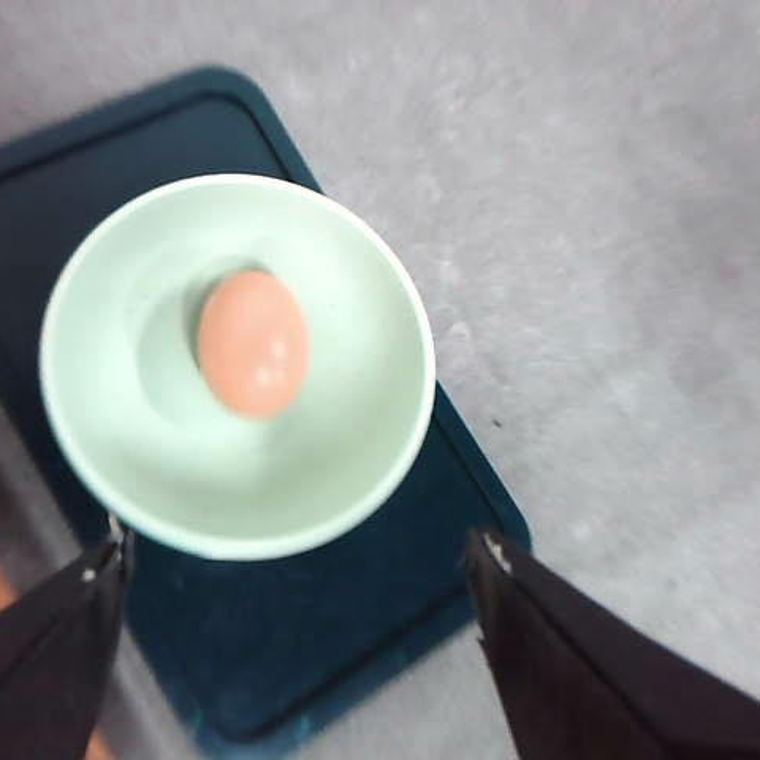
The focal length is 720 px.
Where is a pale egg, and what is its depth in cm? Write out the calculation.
Location: (250, 336)
Opposite edges: (252, 271), (252, 417)
Size in pixels = 417 - 271 = 146 px
Actual size ≈ 6.0 cm
Distance from the camera = focal length × actual size / size in pixels = 720 × 6.0 / 146 = 29.6 cm
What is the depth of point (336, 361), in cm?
30.2
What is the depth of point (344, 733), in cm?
29.1
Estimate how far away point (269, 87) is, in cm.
34.6
